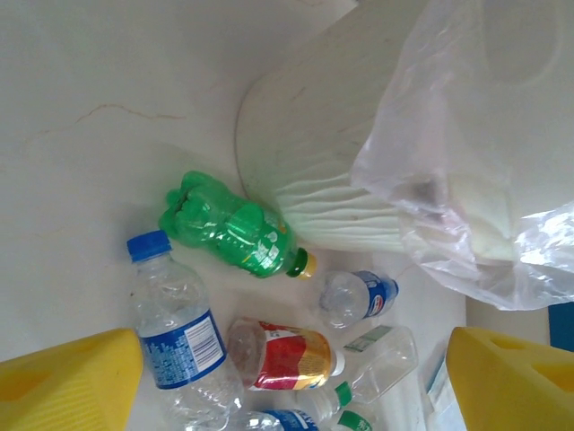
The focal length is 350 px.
tool tip to the bag liner near (466, 179), in tool frame
A) right: 3 inches, then up: 0 inches, then forward: 4 inches
B) left: 3 inches, then up: 0 inches, then forward: 4 inches
Answer: A
